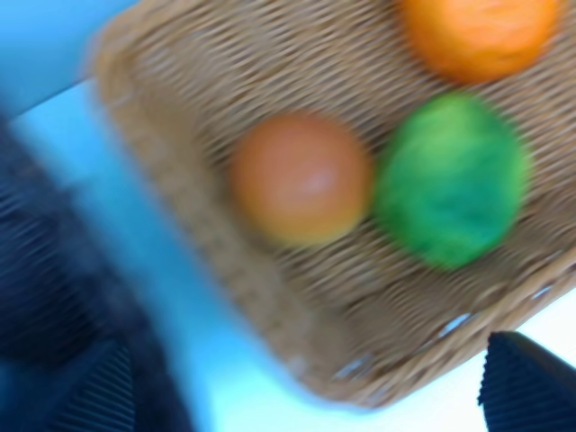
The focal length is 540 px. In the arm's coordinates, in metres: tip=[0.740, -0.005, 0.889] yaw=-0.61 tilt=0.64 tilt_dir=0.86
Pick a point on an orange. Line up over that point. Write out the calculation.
Orange: pixel (471, 40)
Spot straight below the gripper: (282, 350)
Gap right in the image ≈ 0.096 m
Gap up in the image ≈ 0.149 m
Image right, in the arm's axes = (cos(yaw), sin(yaw)) = (cos(-0.61), sin(-0.61)) = (0.820, -0.573)
Image up, in the arm's axes = (-sin(yaw), cos(yaw)) = (0.573, 0.820)
Move = gap right * image right + gap up * image up = 0.096 * (0.820, -0.573) + 0.149 * (0.573, 0.820) = (0.164, 0.067) m
Target = tip + move = (0.740, -0.005) + (0.164, 0.067) = (0.904, 0.062) m
Length of the move = sqrt(0.164^2 + 0.067^2) = 0.177 m
Lined up before moving (within 0.02 m)? 0.177 >= 0.02, so no
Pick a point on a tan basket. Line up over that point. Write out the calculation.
Tan basket: pixel (250, 71)
Spot straight below the gripper: (282, 350)
Gap right in the image ≈ -0.014 m
Gap up in the image ≈ 0.146 m
Image right, in the arm's axes = (cos(yaw), sin(yaw)) = (cos(-0.61), sin(-0.61)) = (0.820, -0.573)
Image up, in the arm's axes = (-sin(yaw), cos(yaw)) = (0.573, 0.820)
Move = gap right * image right + gap up * image up = -0.014 * (0.820, -0.573) + 0.146 * (0.573, 0.820) = (0.072, 0.128) m
Target = tip + move = (0.740, -0.005) + (0.072, 0.128) = (0.812, 0.123) m
Length of the move = sqrt(0.072^2 + 0.128^2) = 0.147 m
Lined up before moving (within 0.02 m)? 0.147 >= 0.02, so no
